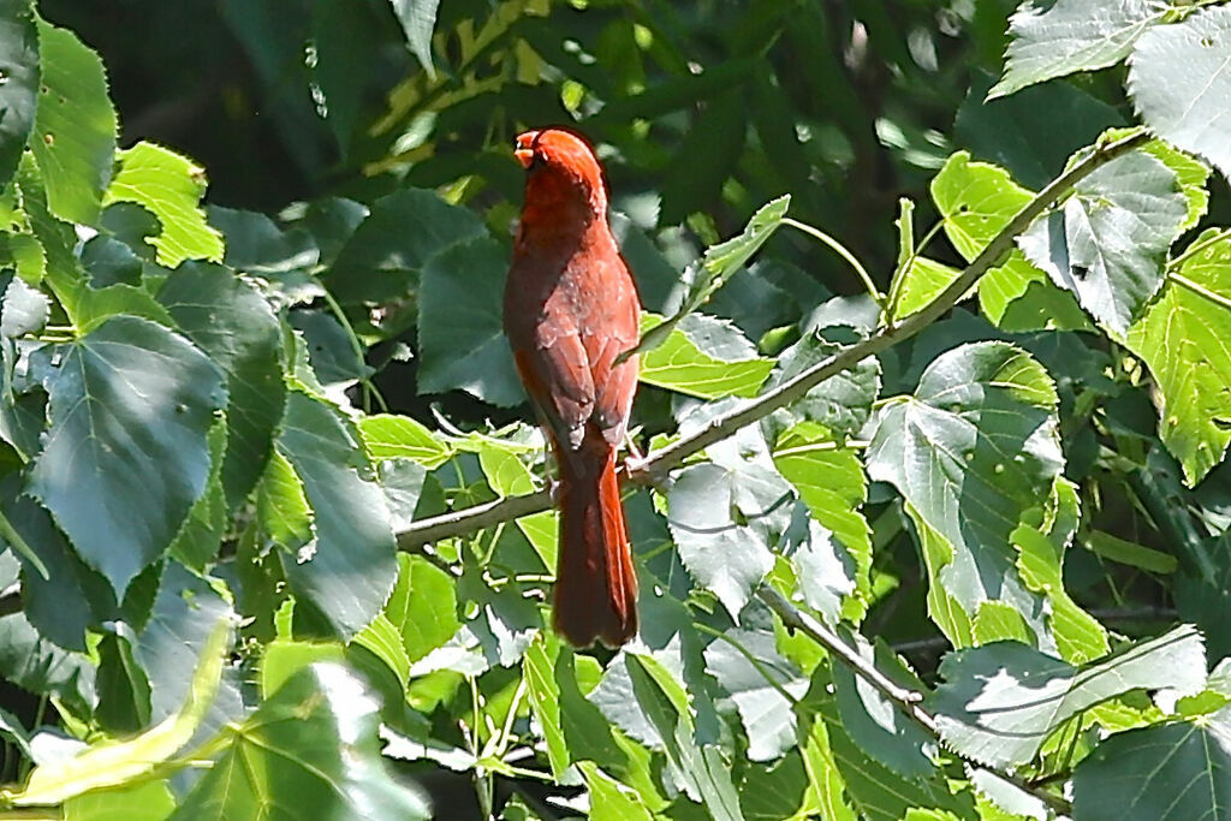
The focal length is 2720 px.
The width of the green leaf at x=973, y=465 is 7.6 centimeters.
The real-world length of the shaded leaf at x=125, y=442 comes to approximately 8.3 centimeters.
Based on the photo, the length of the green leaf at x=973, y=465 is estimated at 11.6 centimeters.
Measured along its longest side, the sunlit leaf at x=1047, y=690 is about 9.7 centimeters.
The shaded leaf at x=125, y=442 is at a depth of 86.8 centimeters.
